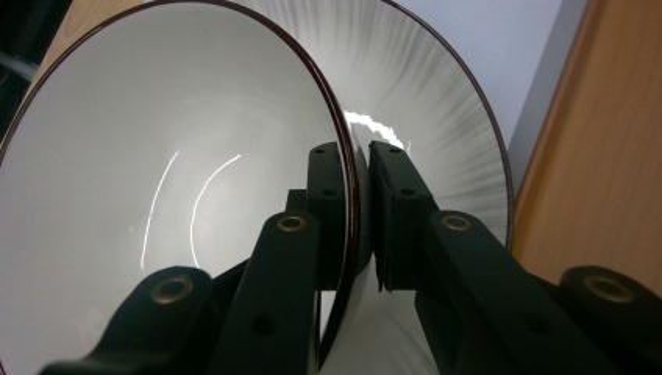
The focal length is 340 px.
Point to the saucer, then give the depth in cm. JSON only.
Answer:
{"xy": [436, 100], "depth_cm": 12.3}

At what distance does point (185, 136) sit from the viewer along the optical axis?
14.5 cm

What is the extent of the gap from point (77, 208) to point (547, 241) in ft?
0.597

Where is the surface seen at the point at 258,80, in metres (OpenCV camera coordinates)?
(-0.024, -0.035, 0.110)

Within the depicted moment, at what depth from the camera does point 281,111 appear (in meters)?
0.119

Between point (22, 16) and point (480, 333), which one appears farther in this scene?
point (22, 16)

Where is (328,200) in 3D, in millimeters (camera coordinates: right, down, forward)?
(-1, 3, 81)

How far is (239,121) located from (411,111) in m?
0.067

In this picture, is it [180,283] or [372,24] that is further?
[372,24]

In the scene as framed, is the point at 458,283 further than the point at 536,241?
No

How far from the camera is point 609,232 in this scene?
0.117 meters

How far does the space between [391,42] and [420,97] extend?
0.079 ft

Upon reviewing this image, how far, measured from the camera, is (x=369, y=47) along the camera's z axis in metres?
0.137

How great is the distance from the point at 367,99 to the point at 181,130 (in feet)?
0.262

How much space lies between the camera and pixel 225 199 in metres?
0.146

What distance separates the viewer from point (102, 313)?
5.31 inches

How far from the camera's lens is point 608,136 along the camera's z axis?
122mm

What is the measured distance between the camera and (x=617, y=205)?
4.62 inches
